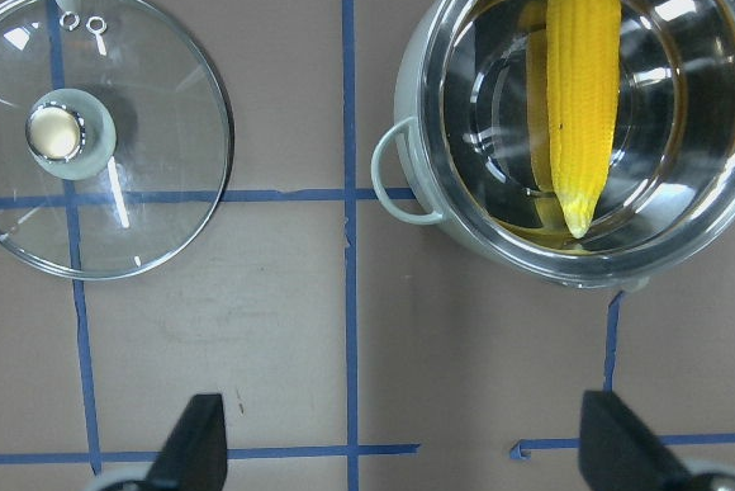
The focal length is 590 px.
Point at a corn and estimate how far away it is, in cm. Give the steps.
Pixel: (583, 14)
Edge pixels: (548, 102), (616, 102)
Size in pixels = 616 − 548 = 68 px
True size ≈ 4.7 cm
Depth = focal length × true size / size in pixels = 590 × 4.7 / 68 = 40.8 cm
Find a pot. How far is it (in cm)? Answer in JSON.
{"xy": [682, 170], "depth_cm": 42.9}
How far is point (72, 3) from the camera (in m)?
0.48
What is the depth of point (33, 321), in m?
0.51
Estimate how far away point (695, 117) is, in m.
0.42
